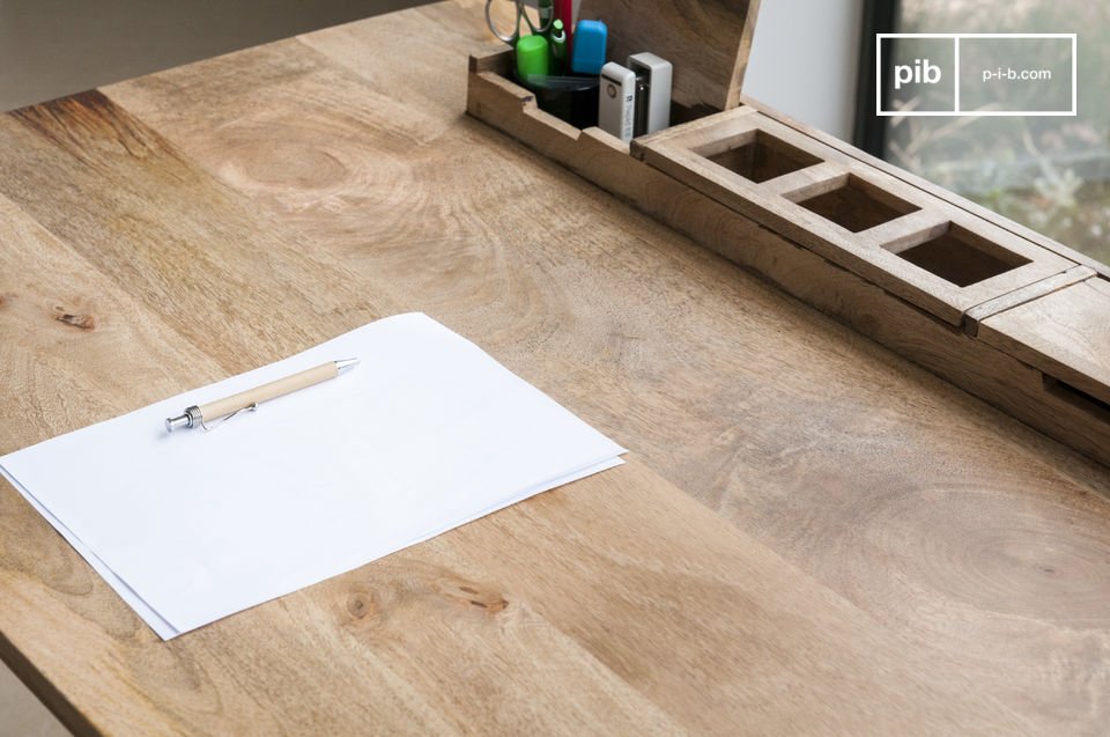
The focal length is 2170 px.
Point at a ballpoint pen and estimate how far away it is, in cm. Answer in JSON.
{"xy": [256, 396], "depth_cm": 132.4}
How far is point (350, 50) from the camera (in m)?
1.811
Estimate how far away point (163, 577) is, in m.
1.202
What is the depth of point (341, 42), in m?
1.828
